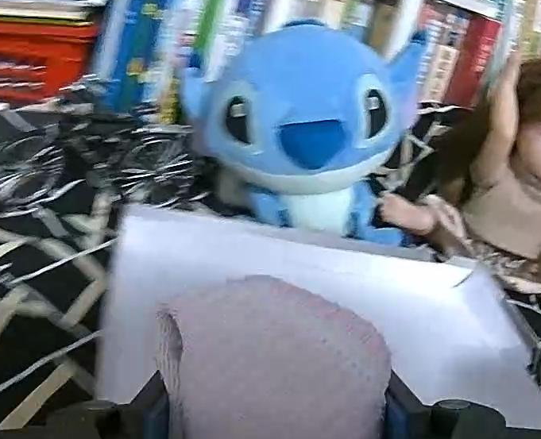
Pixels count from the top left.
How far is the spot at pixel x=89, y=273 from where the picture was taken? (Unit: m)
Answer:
0.388m
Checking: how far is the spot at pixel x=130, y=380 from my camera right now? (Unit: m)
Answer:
0.308m
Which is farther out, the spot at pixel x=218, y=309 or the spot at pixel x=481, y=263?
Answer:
the spot at pixel x=481, y=263
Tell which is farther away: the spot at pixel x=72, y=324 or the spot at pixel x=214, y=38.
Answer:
the spot at pixel x=214, y=38
